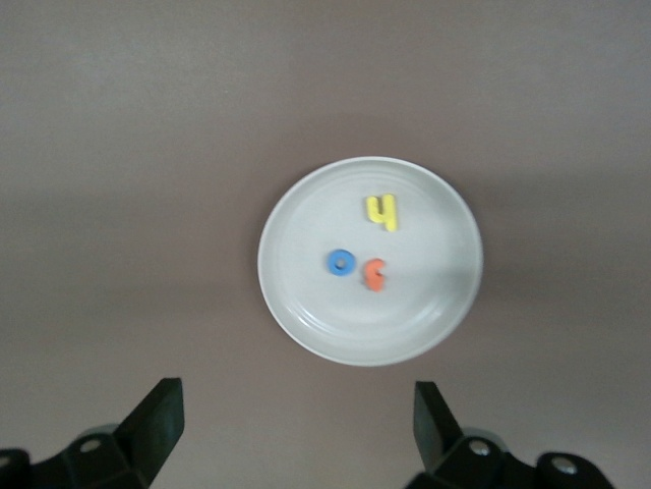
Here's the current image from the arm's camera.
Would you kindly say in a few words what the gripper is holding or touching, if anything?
Nothing; it's empty.
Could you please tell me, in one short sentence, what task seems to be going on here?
The robot seems to be placing small colourful pieces on a dish or picking them up from it.
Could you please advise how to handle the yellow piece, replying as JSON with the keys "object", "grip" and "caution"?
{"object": "yellow piece", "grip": "pinch it gently from opposite sides with the fingertips", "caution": "it is small and lies low, so approach slowly and avoid pressing on the surface beneath it"}
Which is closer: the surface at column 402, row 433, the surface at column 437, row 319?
The surface at column 437, row 319 is closer to the camera.
